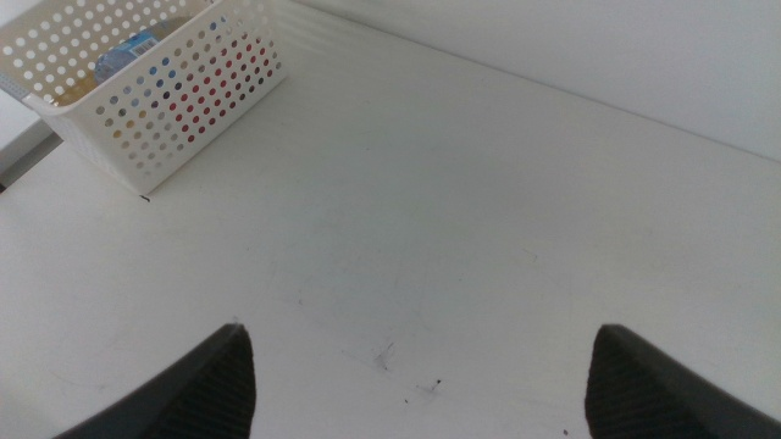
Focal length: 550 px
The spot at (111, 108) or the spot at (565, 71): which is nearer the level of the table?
the spot at (565, 71)
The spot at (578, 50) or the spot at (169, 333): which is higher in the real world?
the spot at (578, 50)
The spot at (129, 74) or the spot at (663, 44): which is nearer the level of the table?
the spot at (663, 44)
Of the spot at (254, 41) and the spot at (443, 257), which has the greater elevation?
the spot at (254, 41)
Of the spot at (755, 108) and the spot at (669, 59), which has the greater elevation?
the spot at (669, 59)
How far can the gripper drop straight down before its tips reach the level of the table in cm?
~32.9 centimetres
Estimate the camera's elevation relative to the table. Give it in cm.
~44.5 centimetres
